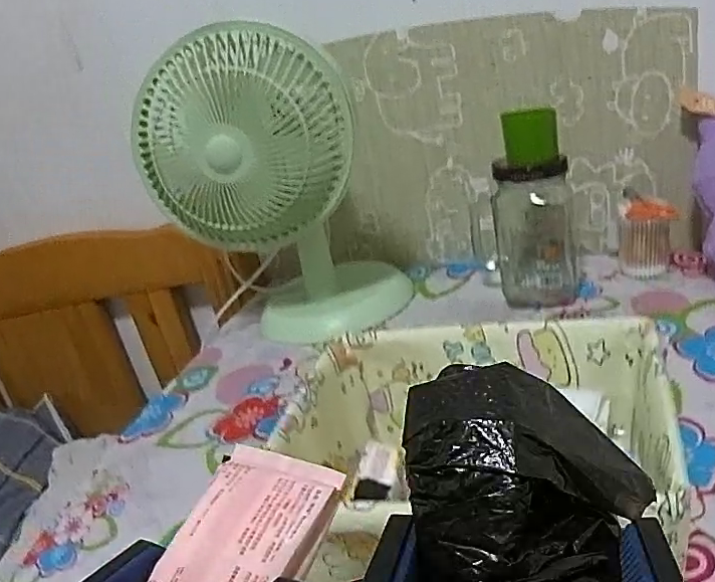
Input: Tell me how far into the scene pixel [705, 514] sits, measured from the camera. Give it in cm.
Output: It's roughly 29.1 cm from the lens.
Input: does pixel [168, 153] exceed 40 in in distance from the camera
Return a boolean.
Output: False
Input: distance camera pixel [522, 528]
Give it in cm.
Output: It's about 9.6 cm away.
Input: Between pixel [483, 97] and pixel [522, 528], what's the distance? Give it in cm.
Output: Somewhere around 62.2 cm.
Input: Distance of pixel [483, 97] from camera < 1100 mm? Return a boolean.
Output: True
